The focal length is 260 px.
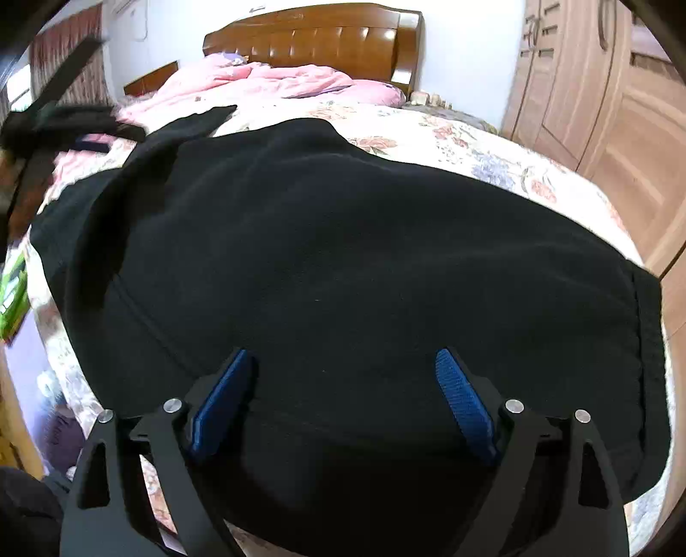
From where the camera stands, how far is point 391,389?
0.106m

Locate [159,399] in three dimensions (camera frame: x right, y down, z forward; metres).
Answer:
(-0.092, 0.057, 0.099)

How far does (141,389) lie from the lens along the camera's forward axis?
101 mm

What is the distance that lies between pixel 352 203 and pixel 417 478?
0.156 metres

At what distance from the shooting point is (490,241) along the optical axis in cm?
15.1

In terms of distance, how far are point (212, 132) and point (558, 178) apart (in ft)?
1.774

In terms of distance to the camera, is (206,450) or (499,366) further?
(499,366)

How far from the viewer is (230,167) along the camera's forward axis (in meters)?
0.211

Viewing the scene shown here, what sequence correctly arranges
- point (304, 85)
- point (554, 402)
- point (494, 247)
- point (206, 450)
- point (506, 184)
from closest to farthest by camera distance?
point (206, 450), point (554, 402), point (494, 247), point (506, 184), point (304, 85)

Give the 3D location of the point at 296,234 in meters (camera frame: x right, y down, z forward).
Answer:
(-0.028, -0.030, 0.156)

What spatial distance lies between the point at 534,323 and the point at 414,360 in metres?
0.073

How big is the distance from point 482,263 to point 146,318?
0.661 feet

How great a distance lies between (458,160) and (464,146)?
5.6cm

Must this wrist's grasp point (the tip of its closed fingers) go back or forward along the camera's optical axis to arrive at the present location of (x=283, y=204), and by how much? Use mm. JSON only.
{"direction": "forward", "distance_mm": 42}

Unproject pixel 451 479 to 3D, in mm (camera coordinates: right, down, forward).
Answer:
(44, 79, 80)

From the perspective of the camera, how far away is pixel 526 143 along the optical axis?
2.465ft

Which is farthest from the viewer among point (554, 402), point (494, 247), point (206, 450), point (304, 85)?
point (304, 85)

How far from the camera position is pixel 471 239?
0.152m

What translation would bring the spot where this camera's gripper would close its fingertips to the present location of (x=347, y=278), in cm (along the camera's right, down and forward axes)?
(0.1, -4.0, 0.8)

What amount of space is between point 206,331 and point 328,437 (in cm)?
8.0

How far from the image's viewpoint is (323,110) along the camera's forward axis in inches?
14.64

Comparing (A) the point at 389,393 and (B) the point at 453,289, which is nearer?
(A) the point at 389,393

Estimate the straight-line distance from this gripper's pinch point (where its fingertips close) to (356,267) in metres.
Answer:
0.048

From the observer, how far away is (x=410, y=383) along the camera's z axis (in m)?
0.107

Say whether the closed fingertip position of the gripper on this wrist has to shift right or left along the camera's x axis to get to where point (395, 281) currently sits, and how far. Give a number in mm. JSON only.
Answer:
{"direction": "right", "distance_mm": 25}

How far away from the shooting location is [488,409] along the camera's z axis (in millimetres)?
69

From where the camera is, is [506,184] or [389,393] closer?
[389,393]
